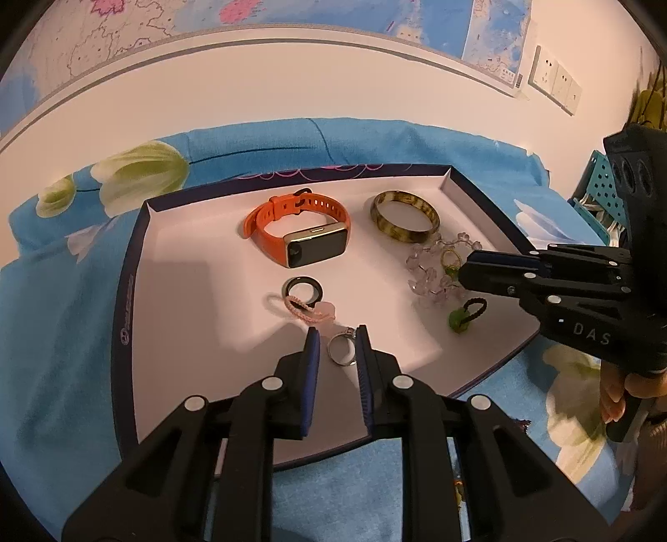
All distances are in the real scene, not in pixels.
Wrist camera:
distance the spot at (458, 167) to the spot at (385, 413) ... 0.367 m
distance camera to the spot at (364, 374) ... 0.087 m
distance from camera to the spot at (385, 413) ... 0.069 m
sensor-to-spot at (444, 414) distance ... 0.067 m
